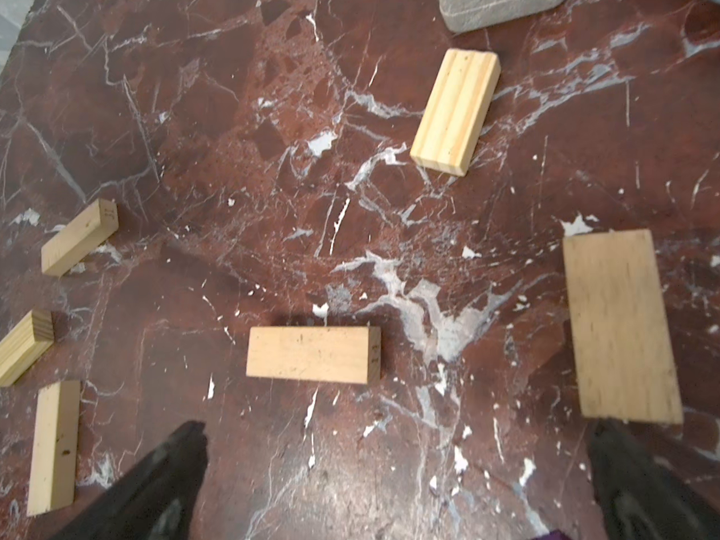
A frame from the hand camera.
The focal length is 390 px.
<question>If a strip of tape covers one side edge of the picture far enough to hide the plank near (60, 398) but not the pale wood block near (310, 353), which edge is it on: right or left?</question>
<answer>left</answer>
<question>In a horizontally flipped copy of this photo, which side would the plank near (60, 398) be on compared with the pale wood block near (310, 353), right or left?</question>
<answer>right</answer>
